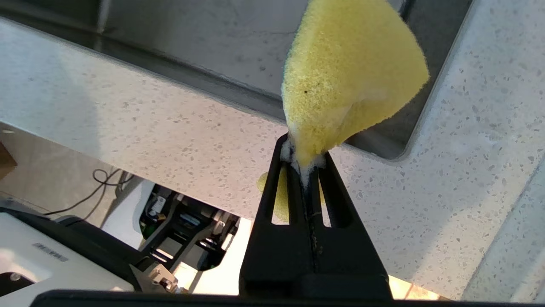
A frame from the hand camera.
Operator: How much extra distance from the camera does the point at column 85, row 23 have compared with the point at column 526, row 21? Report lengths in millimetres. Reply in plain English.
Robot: That's about 228 mm.
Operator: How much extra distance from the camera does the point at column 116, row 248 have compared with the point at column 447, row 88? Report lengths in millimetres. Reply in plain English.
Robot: That's about 195 mm.
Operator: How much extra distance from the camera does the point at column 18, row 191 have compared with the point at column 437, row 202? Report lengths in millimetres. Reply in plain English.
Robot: That's about 1157 mm.
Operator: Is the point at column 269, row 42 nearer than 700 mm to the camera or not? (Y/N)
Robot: Y
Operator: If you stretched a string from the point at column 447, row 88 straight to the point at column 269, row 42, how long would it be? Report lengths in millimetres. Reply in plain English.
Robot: It comes to 285 mm.
